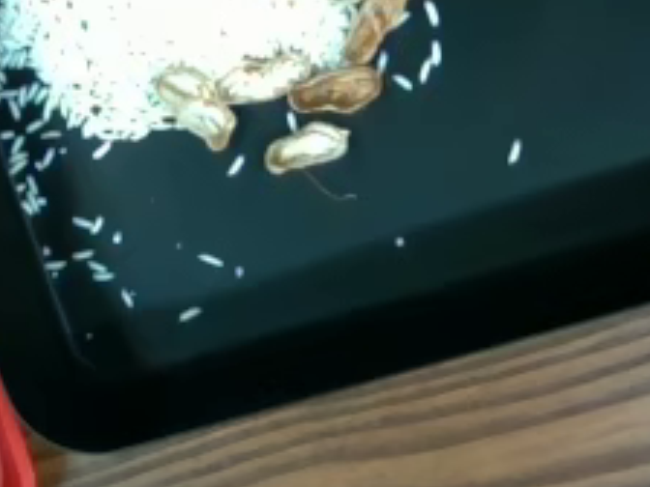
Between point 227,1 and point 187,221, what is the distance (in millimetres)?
65

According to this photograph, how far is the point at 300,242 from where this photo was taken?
283mm

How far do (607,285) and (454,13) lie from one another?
0.086 metres

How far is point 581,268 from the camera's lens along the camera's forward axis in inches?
11.16

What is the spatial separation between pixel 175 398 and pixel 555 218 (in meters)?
0.122

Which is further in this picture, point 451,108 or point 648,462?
point 648,462

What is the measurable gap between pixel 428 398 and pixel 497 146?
0.256 feet

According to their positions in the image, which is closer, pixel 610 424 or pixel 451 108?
pixel 451 108

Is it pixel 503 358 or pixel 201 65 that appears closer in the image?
pixel 201 65

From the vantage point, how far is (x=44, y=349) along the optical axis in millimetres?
278

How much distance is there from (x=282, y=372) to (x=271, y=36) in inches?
3.84

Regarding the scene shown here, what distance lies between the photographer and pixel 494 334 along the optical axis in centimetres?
26.2

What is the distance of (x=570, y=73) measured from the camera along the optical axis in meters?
0.276

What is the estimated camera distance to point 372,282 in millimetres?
286

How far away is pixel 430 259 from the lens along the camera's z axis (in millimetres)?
285

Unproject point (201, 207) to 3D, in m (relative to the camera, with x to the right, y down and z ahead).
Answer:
(-0.037, -0.011, 0.280)

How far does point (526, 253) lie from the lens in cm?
28.6

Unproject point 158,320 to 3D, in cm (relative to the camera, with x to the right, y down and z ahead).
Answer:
(-5.2, 2.4, 28.7)

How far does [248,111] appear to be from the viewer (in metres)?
0.274

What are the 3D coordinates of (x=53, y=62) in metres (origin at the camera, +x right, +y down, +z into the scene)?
(-0.080, -0.054, 0.271)

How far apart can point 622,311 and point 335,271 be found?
78 millimetres
